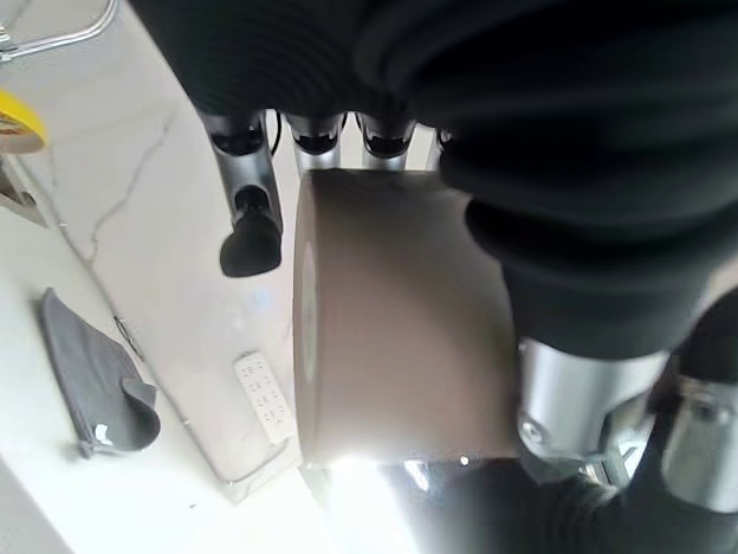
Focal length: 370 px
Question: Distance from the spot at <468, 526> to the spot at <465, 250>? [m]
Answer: 0.102 metres

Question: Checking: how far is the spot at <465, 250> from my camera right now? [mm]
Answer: 96 millimetres

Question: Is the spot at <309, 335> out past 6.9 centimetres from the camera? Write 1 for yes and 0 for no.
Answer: 1

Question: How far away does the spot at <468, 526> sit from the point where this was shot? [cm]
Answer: 12.6 centimetres

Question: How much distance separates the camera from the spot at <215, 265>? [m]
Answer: 0.820 metres

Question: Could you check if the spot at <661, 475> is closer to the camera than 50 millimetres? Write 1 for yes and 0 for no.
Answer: 0

